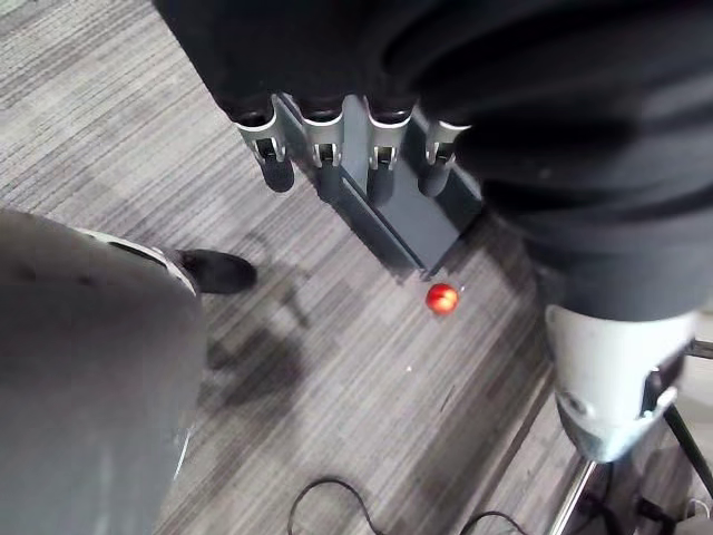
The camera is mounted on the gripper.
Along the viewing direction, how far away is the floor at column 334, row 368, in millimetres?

Around 613 mm

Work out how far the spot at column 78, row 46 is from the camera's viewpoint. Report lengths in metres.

Around 0.480 m

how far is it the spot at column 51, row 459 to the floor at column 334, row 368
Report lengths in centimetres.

Around 53.1 cm

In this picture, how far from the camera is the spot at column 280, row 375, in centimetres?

Around 58.1 cm

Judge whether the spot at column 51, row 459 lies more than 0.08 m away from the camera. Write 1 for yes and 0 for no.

1

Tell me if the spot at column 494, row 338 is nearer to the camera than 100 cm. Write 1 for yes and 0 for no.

1

